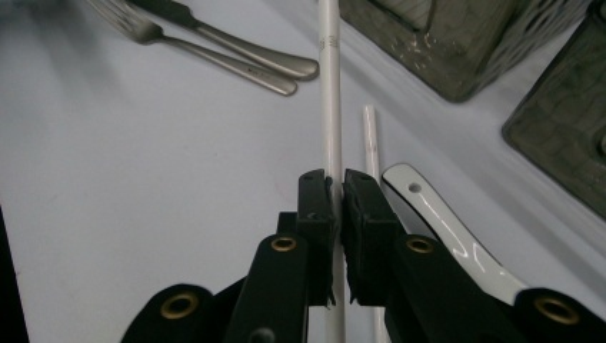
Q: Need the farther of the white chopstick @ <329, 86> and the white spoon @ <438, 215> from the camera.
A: white spoon
